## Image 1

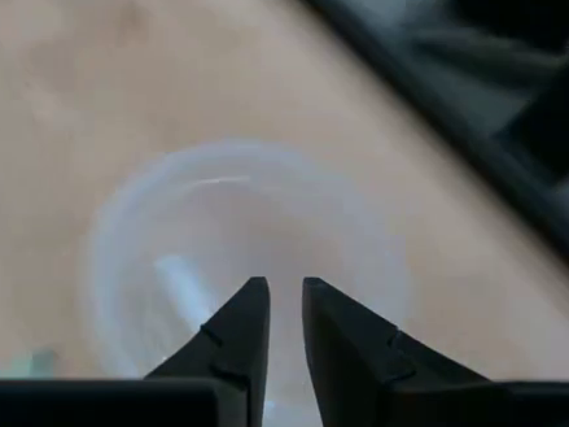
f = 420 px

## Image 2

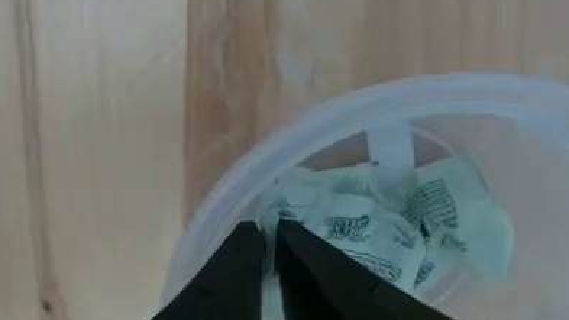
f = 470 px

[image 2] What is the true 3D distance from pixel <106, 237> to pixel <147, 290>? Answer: 2.3 centimetres
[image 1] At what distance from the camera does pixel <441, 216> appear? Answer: 24.8 centimetres
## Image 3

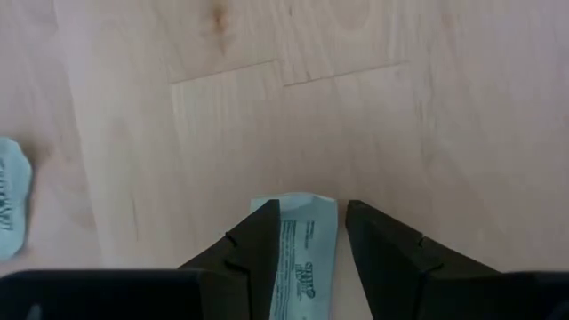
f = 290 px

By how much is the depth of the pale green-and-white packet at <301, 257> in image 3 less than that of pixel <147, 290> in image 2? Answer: 4.0 centimetres
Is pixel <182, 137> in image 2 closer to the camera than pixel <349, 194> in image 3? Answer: no
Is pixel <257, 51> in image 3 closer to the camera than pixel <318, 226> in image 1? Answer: yes
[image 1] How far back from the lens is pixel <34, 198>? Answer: 18.2 centimetres
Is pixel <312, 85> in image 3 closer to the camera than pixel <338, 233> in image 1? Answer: yes
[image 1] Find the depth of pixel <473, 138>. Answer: 27.1 centimetres
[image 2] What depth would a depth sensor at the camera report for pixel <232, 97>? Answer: 13.4 centimetres
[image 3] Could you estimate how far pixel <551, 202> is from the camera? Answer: 9.9 centimetres
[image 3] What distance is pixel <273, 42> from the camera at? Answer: 10.9 centimetres
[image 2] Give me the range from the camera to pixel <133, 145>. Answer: 13.6 centimetres
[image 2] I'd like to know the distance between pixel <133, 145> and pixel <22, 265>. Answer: 5.8 centimetres
